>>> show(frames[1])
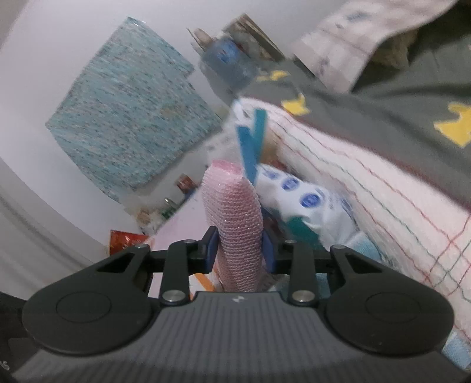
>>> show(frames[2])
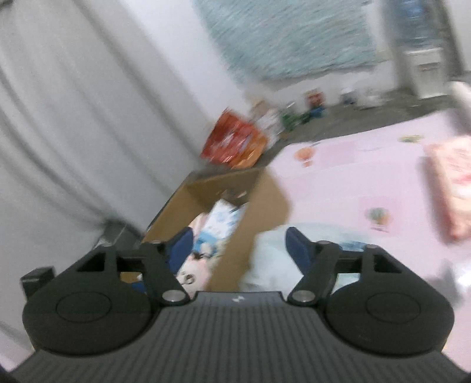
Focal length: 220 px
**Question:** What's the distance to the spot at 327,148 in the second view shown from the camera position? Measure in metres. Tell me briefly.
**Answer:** The spot at 327,148 in the second view shown sits about 0.61 m away.

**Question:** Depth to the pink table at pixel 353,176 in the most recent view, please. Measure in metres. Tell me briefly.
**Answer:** Depth: 0.48 m.

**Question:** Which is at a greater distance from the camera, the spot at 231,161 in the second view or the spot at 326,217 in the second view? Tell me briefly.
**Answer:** The spot at 231,161 in the second view is more distant.

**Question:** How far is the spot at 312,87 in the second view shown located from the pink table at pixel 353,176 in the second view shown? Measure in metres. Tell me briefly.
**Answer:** About 1.36 m apart.

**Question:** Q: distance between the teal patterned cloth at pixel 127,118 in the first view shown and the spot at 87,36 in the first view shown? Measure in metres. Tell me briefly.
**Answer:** About 0.84 m.

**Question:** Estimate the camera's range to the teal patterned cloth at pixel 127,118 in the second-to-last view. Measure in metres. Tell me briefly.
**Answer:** That's 1.48 m.

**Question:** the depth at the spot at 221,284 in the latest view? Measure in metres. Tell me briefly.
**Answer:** The depth is 0.32 m.

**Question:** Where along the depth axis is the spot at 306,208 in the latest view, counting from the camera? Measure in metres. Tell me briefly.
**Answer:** It's about 0.49 m away.

